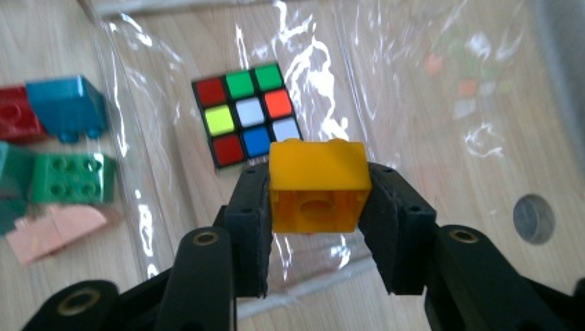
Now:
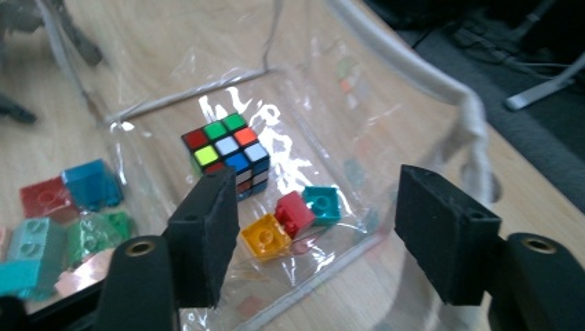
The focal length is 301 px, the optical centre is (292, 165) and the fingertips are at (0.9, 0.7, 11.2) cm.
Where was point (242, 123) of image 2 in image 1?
[278, 81]
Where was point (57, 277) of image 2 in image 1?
[13, 223]
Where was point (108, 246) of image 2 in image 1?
[81, 199]
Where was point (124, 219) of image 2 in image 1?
[104, 165]
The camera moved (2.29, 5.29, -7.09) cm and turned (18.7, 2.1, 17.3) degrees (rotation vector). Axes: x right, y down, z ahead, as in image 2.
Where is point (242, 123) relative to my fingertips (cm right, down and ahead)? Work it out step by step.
Match in image 1: (278, 81)
Lens distortion: small
Without the rotation = (278, 81) rotated by (-18.7, -2.1, -17.3) degrees = (259, 189)
Shift in y = 189 - 123 = 66 px
Pixels from centre = 189 - 165 = 24 px
Depth = (focal length · move down - pixels from centre · move ahead) / shift = (301 · 5.29 - 24 · (-7.09)) / 66 = (1592.29 - (-170.16)) / 66 = 1762.45 / 66 = 26.7 cm
Right of the camera = (x - centre x) · depth / focal length = (242 - 292) · 26.7 / 301 = -4.4 cm
Down from the camera = (y - centre y) · depth / focal length = (123 - 165) · 26.7 / 301 = -3.7 cm
Offset = (right, down, depth) - fingertips = (-4.4, -3.7, 26.7) - (0.9, 0.7, 11.2) = (-5.3, -4.4, 15.5) cm
Would the fingertips close on that exact spot? no
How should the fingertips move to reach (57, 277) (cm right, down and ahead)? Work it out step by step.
Match in image 1: (13, 223)
Lens distortion: small
Without the rotation = (13, 223) rotated by (-18.7, -2.1, -17.3) degrees = (-11, 448)
Shift in y = 448 - 277 = 171 px
Pixels from centre = 448 - 165 = 283 px
Depth = (focal length · move down - pixels from centre · move ahead) / shift = (301 · 5.29 - 283 · (-7.09)) / 171 = (1592.29 - (-2006.47)) / 171 = 3598.76 / 171 = 21.0 cm
Right of the camera ≈ -16.5 cm
Down from the camera ≈ 8.0 cm
Offset = (right, down, depth) - fingertips = (-16.5, 8.0, 21.0) - (0.9, 0.7, 11.2) = (-17.4, 7.3, 9.8) cm
Would the fingertips close on that exact spot? no
